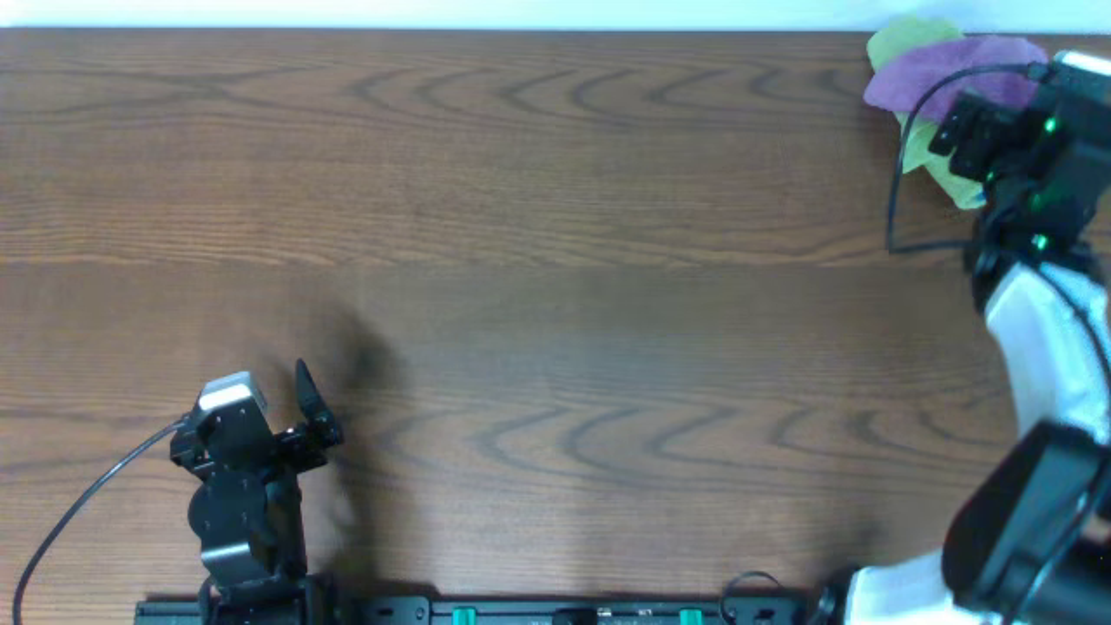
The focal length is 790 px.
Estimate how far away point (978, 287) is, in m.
0.621
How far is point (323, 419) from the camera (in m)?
0.721
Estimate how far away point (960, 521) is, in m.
0.495
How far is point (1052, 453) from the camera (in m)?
0.426
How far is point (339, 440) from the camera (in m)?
0.753
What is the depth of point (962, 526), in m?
0.490
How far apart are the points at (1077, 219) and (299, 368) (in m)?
0.672
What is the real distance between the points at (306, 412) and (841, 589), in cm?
50.2
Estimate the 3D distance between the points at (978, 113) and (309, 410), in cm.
65.7
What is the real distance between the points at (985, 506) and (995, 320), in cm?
17.2
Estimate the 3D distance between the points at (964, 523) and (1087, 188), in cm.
28.1
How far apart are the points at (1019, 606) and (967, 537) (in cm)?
4.6
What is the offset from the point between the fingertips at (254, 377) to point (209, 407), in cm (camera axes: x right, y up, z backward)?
-3.9, -2.7, 1.1
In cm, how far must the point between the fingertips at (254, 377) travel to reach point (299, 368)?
5.1
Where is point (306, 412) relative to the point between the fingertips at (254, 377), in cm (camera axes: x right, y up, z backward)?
6.8, -2.7, 5.4
